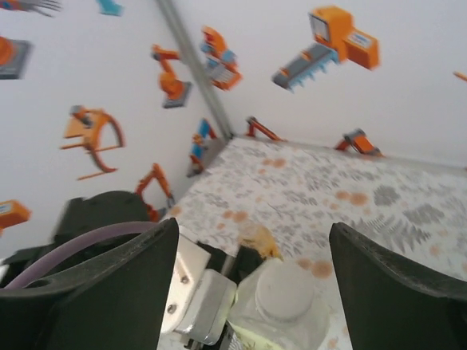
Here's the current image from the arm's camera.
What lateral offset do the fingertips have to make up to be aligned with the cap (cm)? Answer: Right by 1.6 centimetres
